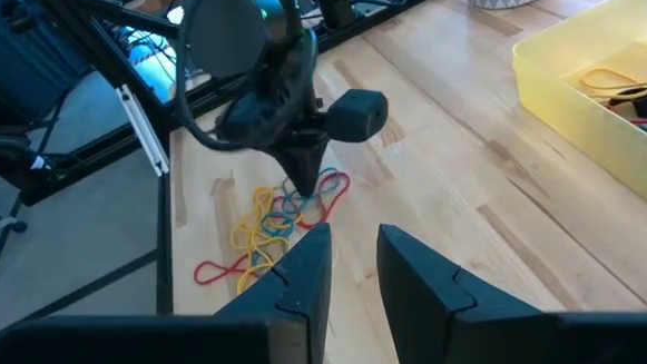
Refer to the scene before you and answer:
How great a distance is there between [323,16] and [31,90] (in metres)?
3.53

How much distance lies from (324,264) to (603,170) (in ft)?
1.14

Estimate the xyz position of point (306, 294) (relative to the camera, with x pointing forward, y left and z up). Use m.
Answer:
(0.065, 0.003, -0.020)

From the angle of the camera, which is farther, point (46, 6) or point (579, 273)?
point (46, 6)

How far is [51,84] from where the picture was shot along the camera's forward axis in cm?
322.0

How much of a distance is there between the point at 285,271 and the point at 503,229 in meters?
0.29

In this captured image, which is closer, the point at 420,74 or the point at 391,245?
the point at 391,245

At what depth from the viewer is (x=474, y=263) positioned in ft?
1.00

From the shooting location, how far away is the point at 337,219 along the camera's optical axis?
386 mm

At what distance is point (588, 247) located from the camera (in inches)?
11.16

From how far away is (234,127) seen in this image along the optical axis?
0.30m

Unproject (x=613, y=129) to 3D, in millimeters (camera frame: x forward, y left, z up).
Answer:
(283, -229, 41)

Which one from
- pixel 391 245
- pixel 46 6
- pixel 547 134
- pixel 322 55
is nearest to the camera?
pixel 391 245

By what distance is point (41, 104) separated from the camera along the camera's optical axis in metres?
3.16

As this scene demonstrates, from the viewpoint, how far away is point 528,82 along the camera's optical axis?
36.8 cm

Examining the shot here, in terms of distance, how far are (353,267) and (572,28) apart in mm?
334

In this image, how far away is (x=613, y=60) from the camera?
39.7cm

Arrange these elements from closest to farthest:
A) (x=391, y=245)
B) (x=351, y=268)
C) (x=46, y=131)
(x=391, y=245) → (x=351, y=268) → (x=46, y=131)

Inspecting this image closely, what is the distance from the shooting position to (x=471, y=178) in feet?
1.19

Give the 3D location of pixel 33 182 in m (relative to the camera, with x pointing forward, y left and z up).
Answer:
(0.618, 0.494, 0.000)

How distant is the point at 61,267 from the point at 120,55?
5.509ft

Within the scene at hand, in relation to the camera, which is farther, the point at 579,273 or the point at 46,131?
the point at 46,131

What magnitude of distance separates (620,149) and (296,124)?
274 mm
